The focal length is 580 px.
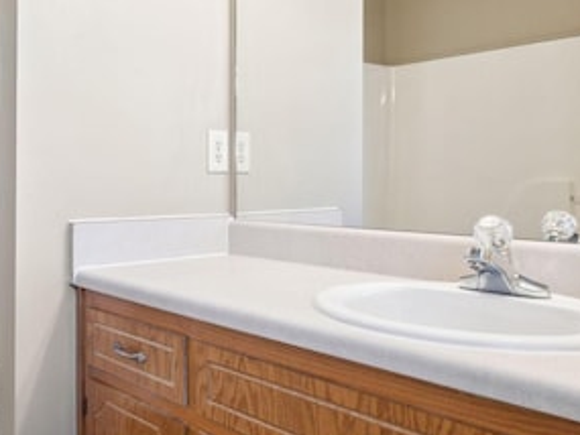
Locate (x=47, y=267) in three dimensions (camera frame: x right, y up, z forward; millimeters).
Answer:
(-601, -126, 1348)

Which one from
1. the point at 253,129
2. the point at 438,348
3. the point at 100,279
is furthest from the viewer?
the point at 253,129

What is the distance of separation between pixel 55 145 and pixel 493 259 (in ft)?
3.22

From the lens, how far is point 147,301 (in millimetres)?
1191

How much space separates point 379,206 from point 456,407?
2.60ft

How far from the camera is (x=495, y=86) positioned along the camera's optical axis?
1.42m

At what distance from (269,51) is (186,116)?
33 cm

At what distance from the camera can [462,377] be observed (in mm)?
786

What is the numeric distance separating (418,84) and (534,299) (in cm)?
60

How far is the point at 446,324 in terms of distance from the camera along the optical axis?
1256 millimetres

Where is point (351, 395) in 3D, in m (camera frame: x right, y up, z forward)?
(0.08, -0.26, 0.91)

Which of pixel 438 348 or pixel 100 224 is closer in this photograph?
pixel 438 348

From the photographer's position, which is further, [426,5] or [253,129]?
[253,129]

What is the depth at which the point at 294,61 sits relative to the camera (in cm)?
172

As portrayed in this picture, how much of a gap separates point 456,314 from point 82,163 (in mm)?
907

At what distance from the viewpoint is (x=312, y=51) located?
1694 mm

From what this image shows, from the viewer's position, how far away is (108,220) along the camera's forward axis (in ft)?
4.77

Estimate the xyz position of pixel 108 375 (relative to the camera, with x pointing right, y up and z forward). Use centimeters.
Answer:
(-43, -37, 132)

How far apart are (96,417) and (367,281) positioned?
2.36 feet

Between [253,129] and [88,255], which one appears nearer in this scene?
[88,255]

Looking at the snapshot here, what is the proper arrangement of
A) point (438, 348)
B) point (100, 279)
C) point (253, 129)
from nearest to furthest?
point (438, 348)
point (100, 279)
point (253, 129)

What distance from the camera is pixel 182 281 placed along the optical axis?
1.28m

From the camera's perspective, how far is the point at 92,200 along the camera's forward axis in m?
1.42
